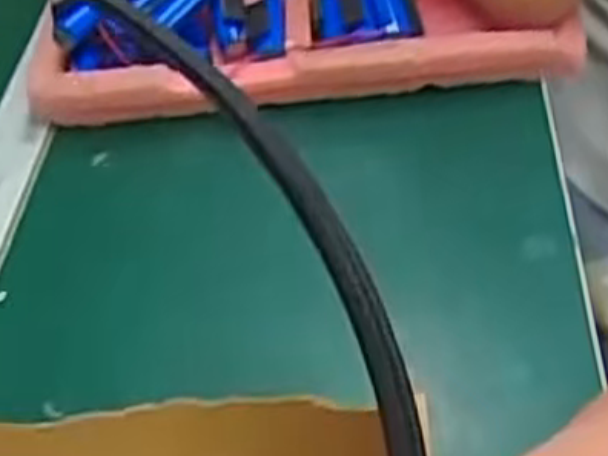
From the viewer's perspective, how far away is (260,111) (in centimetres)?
67.1

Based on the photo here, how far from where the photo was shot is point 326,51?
653 millimetres

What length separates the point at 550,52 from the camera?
26.01 inches

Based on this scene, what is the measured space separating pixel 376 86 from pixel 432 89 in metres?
0.034

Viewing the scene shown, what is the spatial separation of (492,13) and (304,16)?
0.124 m

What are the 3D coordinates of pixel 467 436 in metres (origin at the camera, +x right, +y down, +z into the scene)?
(0.069, 0.088, 0.495)

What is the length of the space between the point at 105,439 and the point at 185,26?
1.104 ft

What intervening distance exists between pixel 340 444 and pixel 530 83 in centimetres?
31.8

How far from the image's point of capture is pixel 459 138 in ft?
2.153

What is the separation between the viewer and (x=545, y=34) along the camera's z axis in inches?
26.10

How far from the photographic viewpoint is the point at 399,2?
0.706m

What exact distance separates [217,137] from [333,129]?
68 millimetres

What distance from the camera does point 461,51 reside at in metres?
0.656

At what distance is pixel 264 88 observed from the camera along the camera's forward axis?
26.17 inches

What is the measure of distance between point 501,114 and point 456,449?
24.7 centimetres

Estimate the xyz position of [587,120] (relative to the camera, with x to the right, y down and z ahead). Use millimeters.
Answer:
(205, -78, 833)

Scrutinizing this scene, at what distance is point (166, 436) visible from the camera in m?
0.425

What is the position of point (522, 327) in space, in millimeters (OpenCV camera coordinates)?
(99, 45, 528)
